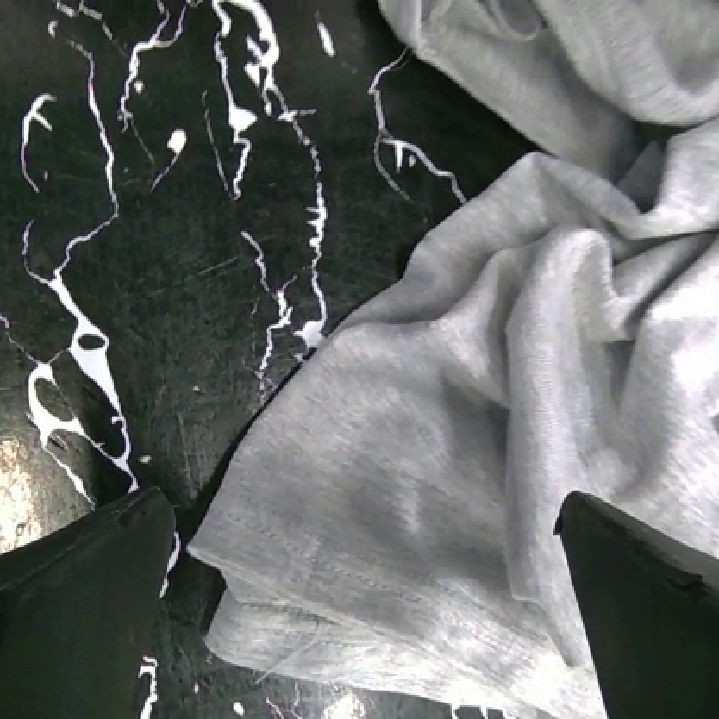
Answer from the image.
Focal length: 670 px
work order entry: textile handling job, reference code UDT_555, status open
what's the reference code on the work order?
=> UDT_555
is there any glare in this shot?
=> yes, there's a bright reflection on the shiny dark surface near the left edge.
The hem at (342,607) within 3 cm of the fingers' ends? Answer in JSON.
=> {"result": false}
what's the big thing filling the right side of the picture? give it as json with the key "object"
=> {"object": "crumpled grey fabric"}
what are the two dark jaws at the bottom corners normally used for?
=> gripping and picking things up
